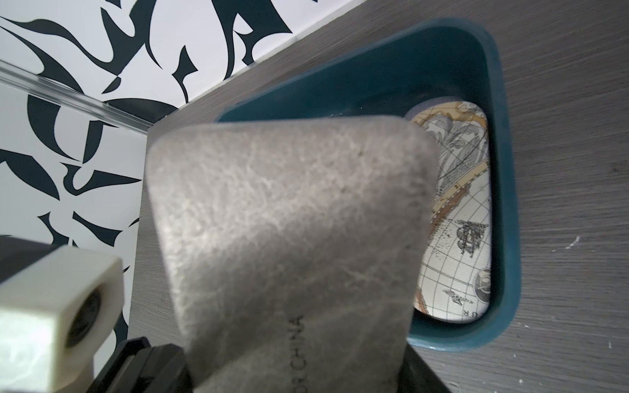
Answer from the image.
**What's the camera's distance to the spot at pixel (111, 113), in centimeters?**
60.9 centimeters

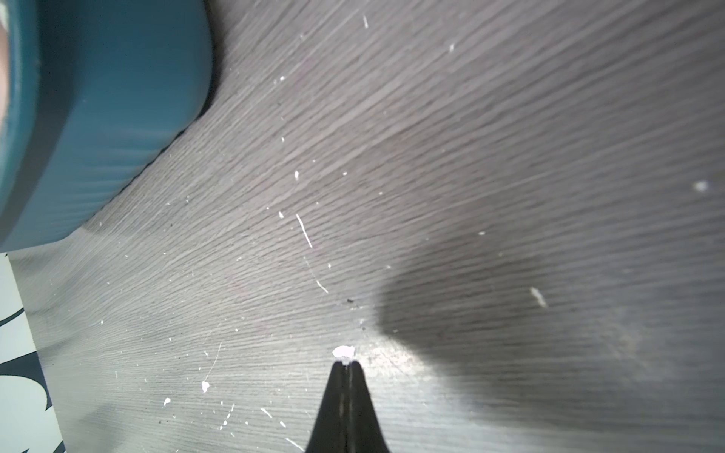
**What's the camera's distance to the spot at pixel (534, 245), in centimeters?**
7.7 centimeters

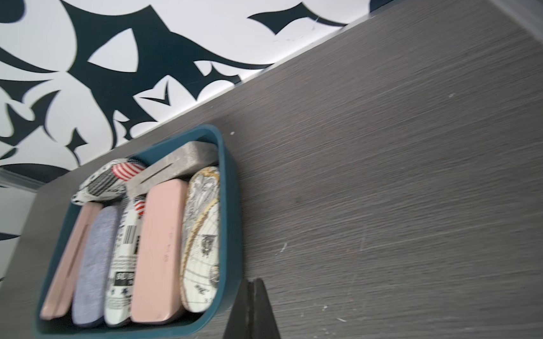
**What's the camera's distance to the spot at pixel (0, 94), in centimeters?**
40.3 centimeters

